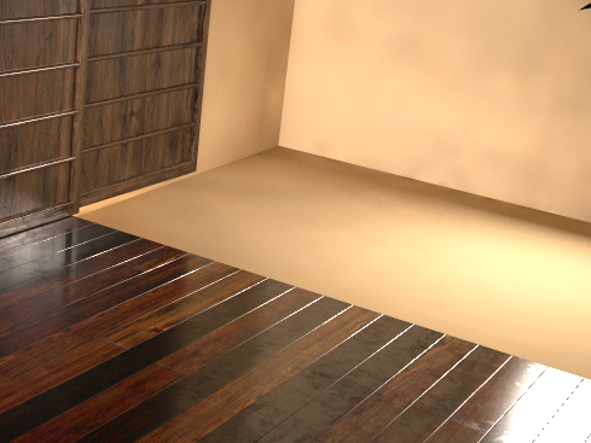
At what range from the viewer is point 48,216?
4.25 meters

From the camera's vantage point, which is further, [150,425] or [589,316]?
[589,316]

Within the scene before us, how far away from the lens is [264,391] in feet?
10.1

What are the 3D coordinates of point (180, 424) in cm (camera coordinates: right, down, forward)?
(-31, 54, 285)

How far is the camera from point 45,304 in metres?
3.49

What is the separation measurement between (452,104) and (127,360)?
278 centimetres

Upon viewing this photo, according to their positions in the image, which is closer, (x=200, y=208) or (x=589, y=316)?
(x=589, y=316)

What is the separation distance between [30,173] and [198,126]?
1.19 m

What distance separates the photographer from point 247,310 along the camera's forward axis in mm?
3642

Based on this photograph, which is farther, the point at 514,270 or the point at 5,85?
the point at 514,270

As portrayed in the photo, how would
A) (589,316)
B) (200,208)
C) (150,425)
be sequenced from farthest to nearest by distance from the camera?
(200,208), (589,316), (150,425)

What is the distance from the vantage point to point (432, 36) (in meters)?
5.40

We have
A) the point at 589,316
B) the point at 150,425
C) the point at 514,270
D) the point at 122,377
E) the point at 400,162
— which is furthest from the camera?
the point at 400,162

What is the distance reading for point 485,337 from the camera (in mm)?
3796

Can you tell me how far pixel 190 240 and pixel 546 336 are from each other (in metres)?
1.47

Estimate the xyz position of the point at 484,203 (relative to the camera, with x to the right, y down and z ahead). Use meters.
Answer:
(0.93, -0.09, 5.33)

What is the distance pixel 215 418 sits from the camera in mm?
2906

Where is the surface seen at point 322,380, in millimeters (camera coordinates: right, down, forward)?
(78, 477, 3202)

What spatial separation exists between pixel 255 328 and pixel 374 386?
0.49 m

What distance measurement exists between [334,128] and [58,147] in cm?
194

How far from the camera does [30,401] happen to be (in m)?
2.87

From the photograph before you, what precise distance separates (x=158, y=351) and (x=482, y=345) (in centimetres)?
109

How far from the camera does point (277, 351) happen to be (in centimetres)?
336
